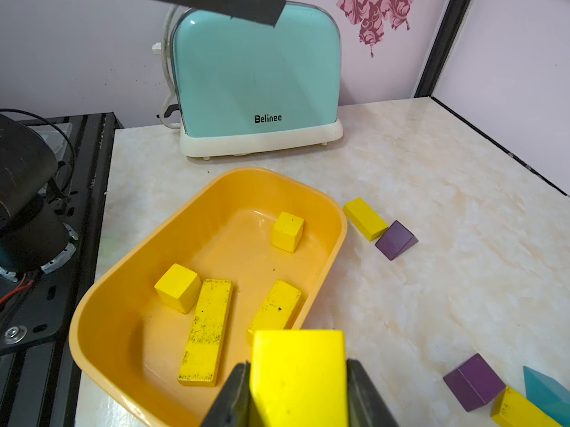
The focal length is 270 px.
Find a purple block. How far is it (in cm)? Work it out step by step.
Location: (474, 381)
Endpoints: (456, 396), (492, 370)
Span in the image = sqrt((492 - 456)**2 + (396 - 370)**2) = 44 px
Real span ~ 3.8 cm
Distance from the camera = focal length * real span / span in the image = 270 * 3.8 / 44 = 23.3 cm
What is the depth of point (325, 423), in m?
0.08
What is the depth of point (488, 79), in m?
0.57
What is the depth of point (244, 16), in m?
0.15
